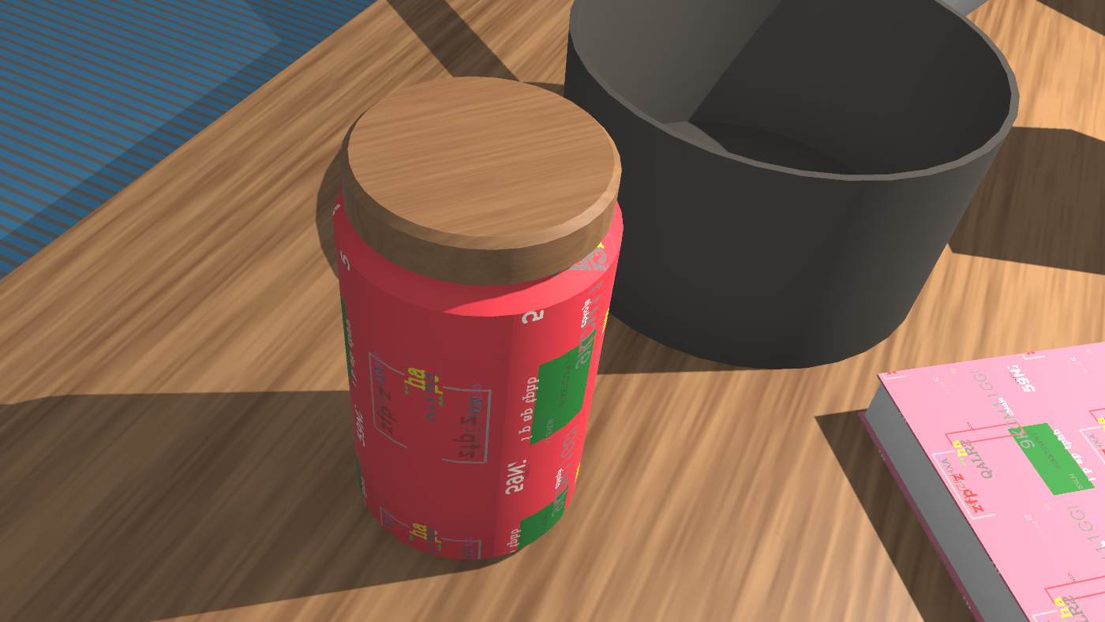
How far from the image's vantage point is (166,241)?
1.291 feet

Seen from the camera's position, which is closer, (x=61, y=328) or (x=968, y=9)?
(x=61, y=328)

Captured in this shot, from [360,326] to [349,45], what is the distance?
0.313m

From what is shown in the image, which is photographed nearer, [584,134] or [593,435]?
[584,134]

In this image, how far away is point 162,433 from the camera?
1.075 ft

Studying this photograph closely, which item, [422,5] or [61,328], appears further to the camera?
[422,5]

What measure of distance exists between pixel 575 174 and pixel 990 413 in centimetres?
19.6

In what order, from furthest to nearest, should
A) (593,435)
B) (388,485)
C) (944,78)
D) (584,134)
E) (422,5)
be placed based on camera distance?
(422,5) > (944,78) > (593,435) > (388,485) > (584,134)

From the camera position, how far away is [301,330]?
1.202 feet

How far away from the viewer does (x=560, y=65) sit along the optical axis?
0.516 m

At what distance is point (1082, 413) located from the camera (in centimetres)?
34.0

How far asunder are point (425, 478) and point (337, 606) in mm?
55

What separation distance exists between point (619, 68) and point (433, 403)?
9.57 inches

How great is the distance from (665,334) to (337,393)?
0.416 ft

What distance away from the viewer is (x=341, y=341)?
36.4 centimetres

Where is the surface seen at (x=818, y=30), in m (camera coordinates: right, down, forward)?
(0.123, -0.129, 0.440)

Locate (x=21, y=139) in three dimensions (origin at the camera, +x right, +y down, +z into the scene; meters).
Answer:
(-0.878, -0.284, 1.580)

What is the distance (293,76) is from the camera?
1.595 ft

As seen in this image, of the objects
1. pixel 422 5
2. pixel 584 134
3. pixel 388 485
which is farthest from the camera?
pixel 422 5

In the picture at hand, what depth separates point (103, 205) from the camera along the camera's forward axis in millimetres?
406

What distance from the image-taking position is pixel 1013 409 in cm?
33.9

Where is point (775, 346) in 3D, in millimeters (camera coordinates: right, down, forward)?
(85, 13, 363)

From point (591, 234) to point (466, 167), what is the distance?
0.110 feet
